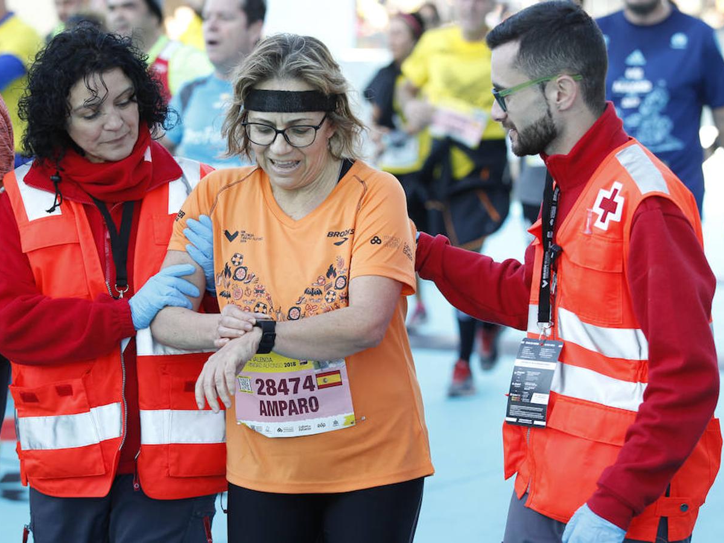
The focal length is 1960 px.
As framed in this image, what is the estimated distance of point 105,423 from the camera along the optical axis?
478 cm

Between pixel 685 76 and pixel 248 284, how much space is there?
5091mm

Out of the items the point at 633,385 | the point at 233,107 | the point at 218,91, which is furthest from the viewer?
the point at 218,91

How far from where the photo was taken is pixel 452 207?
1161cm

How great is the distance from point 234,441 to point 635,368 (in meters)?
1.14

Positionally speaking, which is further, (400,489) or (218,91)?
(218,91)

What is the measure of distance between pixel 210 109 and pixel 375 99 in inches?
170

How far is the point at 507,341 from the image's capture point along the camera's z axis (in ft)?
44.9

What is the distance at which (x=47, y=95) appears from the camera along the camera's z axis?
4.82 metres

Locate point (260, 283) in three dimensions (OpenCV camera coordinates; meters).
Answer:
(-0.23, 0.03, 4.37)

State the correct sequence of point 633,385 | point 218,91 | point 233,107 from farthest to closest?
1. point 218,91
2. point 233,107
3. point 633,385

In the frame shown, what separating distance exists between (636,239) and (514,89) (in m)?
0.61

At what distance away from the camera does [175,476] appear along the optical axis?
475 cm

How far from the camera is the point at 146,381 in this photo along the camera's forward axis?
4772mm

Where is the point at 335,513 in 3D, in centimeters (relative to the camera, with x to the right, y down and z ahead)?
(-6, 55, 445)

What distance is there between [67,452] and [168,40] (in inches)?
227

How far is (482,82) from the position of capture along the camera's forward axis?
1130cm

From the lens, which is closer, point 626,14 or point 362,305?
point 362,305

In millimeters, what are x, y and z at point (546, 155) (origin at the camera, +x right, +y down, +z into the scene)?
(403, -254, 4283)

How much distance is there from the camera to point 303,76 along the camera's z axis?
172 inches

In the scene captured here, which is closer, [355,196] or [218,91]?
[355,196]

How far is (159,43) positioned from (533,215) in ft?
7.37

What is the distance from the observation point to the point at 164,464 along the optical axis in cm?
475
